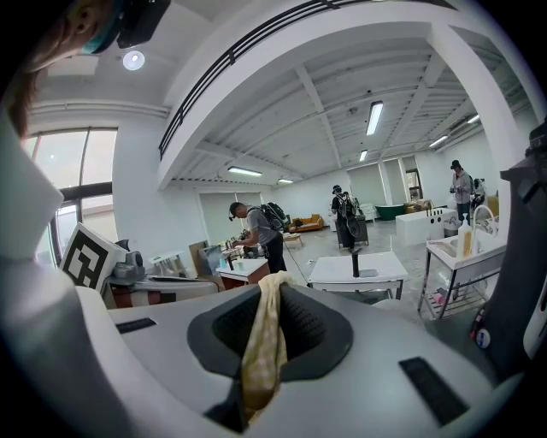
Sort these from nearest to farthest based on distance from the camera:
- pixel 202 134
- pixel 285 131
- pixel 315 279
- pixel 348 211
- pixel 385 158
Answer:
pixel 315 279 → pixel 202 134 → pixel 285 131 → pixel 348 211 → pixel 385 158

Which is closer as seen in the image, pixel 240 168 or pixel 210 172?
pixel 240 168

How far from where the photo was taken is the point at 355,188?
4700mm

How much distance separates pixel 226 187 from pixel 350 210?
4083mm

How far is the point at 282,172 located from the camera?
4321mm

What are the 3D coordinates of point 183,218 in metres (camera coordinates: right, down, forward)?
(-2.560, -0.045, 3.201)

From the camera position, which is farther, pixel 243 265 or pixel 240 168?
pixel 240 168

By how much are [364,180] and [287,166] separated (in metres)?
3.184

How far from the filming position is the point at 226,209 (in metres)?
4.531

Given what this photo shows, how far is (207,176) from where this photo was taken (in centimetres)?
356.5

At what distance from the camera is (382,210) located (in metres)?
4.185

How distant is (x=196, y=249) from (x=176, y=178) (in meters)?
2.068

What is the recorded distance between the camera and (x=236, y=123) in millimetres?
1734

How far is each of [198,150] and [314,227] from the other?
4989mm

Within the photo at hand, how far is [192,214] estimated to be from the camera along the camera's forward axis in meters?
3.452

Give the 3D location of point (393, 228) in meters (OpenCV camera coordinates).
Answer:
(3.671, 0.266, 3.140)

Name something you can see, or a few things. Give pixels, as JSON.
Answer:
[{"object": "cream garment", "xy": [262, 346]}]

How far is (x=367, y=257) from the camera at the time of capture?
92.4cm
